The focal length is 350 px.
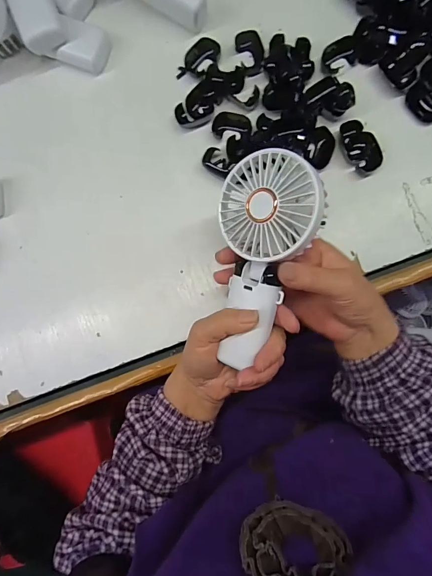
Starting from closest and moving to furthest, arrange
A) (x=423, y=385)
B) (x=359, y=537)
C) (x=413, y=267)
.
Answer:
(x=359, y=537), (x=423, y=385), (x=413, y=267)

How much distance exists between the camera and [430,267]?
0.384m

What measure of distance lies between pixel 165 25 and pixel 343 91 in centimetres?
22.4

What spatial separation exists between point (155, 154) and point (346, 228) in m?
0.227

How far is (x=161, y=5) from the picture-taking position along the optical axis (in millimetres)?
382

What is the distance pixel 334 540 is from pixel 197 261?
0.895 feet

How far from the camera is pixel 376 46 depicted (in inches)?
14.88

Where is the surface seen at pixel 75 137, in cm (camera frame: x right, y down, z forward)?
(-16.1, -17.3, 40.5)

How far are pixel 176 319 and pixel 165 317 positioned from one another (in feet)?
0.041

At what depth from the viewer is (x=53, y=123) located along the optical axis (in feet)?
1.332

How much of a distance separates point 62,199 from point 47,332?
0.509 ft

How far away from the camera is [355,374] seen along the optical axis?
335 mm

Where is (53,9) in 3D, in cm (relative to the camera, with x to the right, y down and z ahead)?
(-17.2, -29.6, 37.6)

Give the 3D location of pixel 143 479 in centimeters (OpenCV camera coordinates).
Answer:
(-6.8, 18.1, 33.1)

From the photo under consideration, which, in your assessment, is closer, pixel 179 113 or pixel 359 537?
pixel 359 537

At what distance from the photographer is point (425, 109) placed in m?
0.373

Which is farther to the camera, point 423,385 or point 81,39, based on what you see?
point 81,39

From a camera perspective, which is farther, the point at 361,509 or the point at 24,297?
the point at 24,297

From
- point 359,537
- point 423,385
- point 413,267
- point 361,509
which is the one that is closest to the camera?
point 359,537

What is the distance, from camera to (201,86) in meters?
0.388

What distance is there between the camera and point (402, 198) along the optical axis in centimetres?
37.9

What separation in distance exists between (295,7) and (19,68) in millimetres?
330

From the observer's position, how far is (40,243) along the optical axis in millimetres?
407
